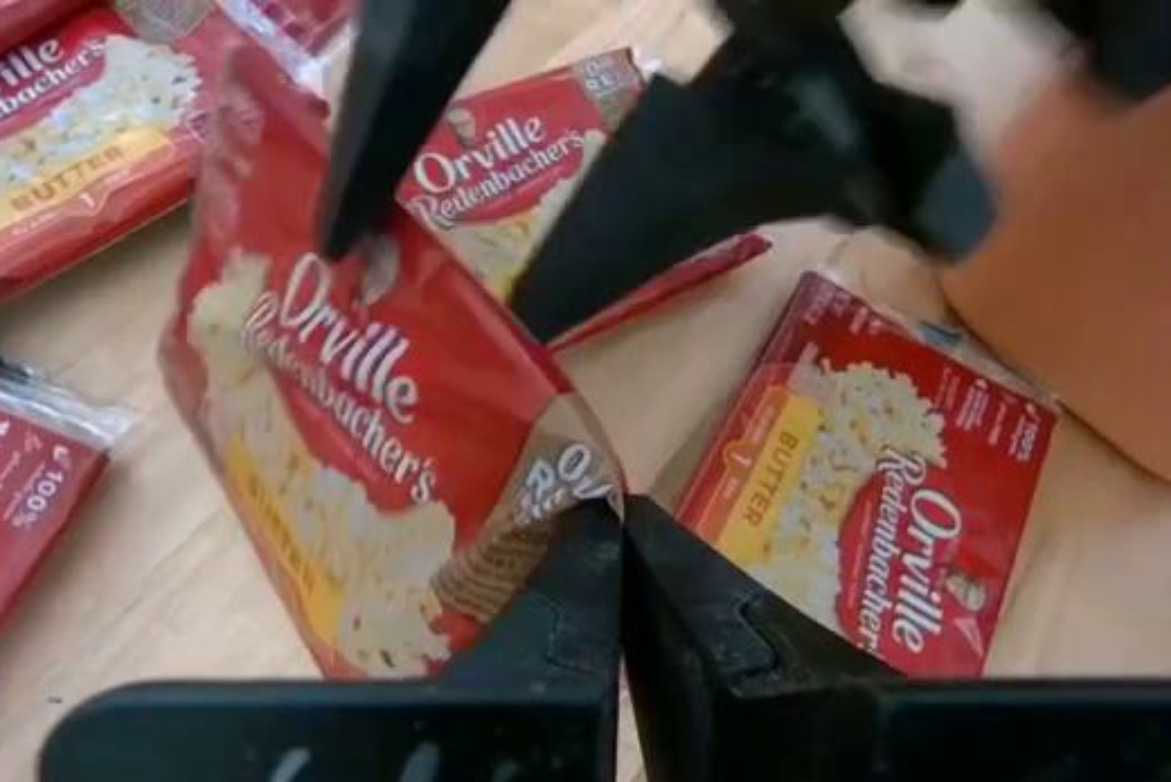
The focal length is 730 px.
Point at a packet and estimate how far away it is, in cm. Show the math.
Position in the image: (865, 483)
Endpoints: (736, 404), (1014, 553)
Span in the image = √((1014 - 736)² + (553 - 404)²) = 315 px
Actual span ≈ 10.3 cm
Distance = focal length × actual span / span in the image = 730 × 10.3 / 315 = 23.9 cm
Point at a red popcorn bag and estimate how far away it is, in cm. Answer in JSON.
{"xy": [519, 136], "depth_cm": 26.7}
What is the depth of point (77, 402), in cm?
21.4
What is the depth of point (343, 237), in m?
0.126
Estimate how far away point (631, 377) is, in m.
0.252
